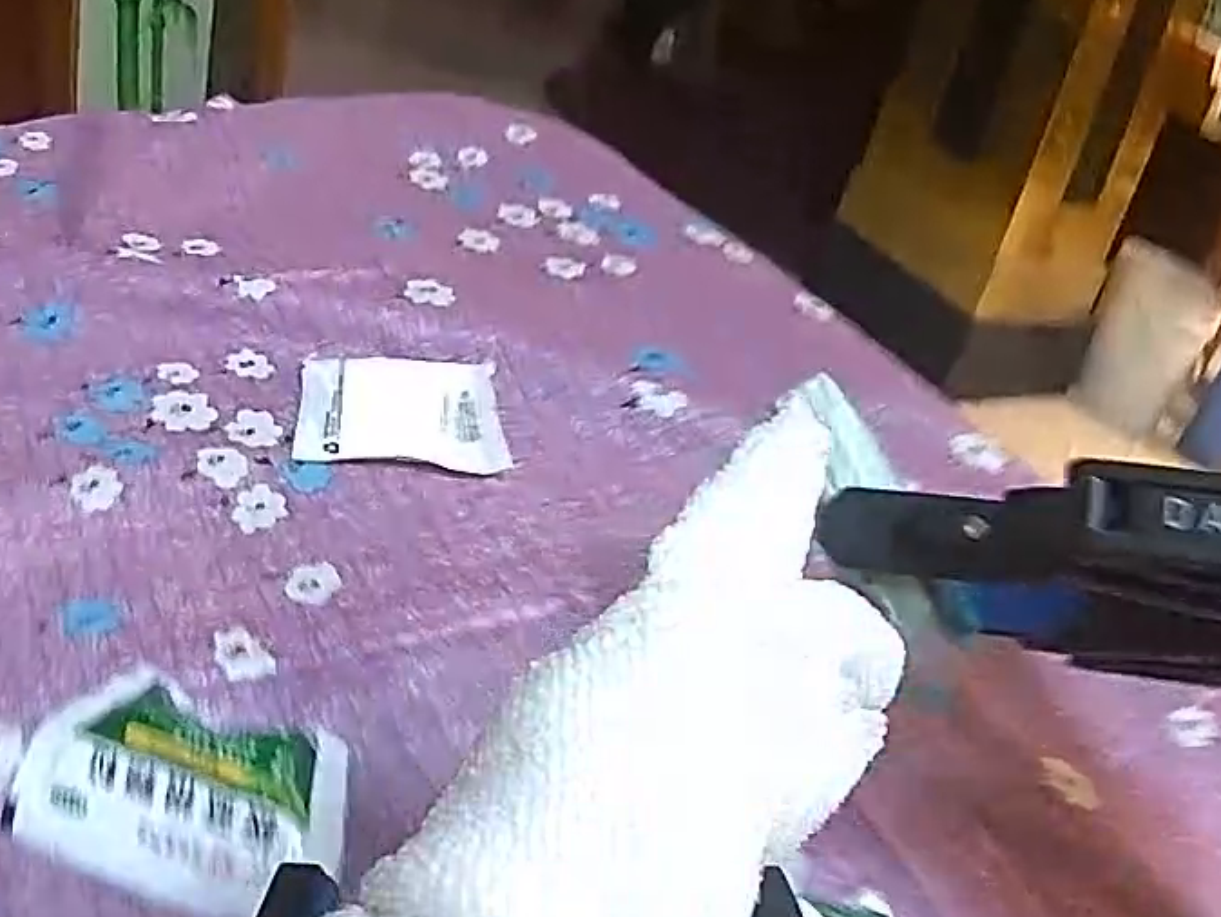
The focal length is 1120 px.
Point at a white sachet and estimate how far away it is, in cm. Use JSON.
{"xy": [408, 415], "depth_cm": 40.7}
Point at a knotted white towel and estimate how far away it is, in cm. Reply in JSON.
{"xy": [616, 805], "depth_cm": 10.3}
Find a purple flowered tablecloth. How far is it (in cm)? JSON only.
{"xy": [0, 588], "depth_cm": 31.1}
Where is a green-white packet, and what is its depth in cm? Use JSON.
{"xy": [182, 787], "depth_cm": 25.6}
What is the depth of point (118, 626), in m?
0.311
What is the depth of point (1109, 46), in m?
1.686
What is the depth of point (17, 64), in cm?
99.2
